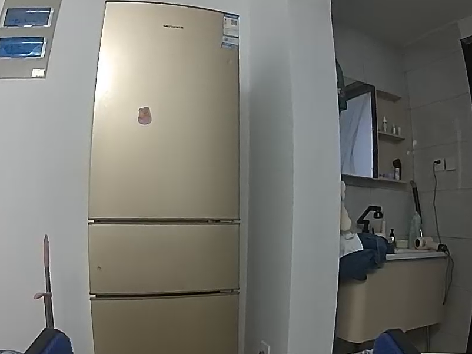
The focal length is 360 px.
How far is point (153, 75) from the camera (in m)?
1.18
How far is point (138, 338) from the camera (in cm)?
118.2
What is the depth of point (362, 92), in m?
2.12
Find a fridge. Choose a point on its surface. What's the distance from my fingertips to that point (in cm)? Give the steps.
Where the fingertips would meet: pixel (222, 320), depth ~ 13.1 cm
Fridge: pixel (166, 111), depth ~ 119.6 cm
Ahead = object depth - fingertip depth = 119.6 - 13.1 = 106.5 cm
Right of the fingertips ~ -19.7 cm
Down from the fingertips ~ -42.9 cm
Straight-line distance = sqrt(ahead**2 + right**2 + down**2) = sqrt(106.5**2 + (-19.7)**2 + (-42.9)**2) = 116.5 cm
